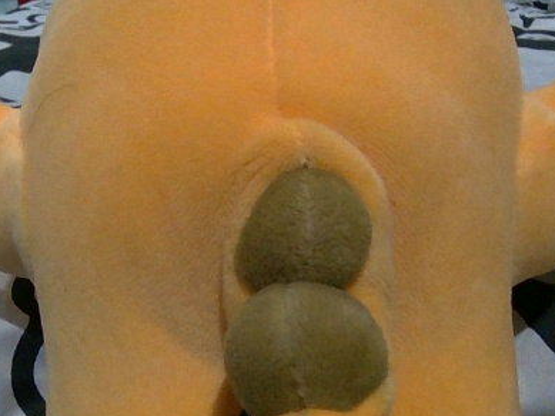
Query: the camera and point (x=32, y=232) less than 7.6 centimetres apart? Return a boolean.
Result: false
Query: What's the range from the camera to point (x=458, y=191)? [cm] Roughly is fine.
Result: 10 centimetres
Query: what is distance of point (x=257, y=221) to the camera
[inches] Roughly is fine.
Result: 3 inches
